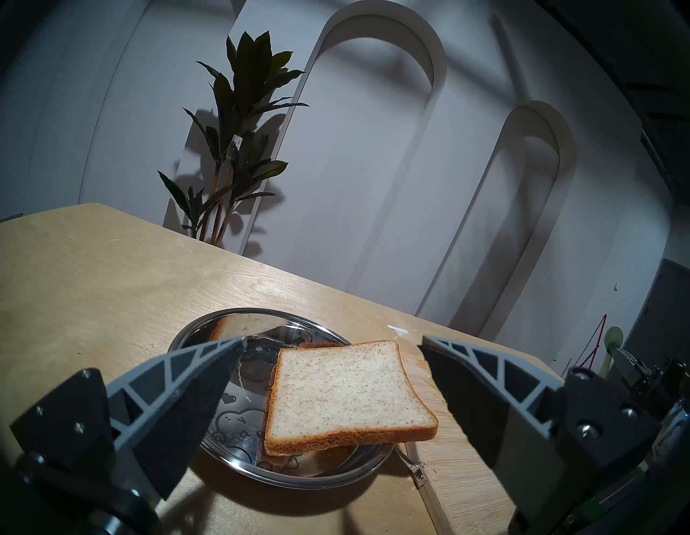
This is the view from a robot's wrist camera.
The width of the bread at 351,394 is twelve centimetres.
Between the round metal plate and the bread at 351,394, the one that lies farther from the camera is the bread.
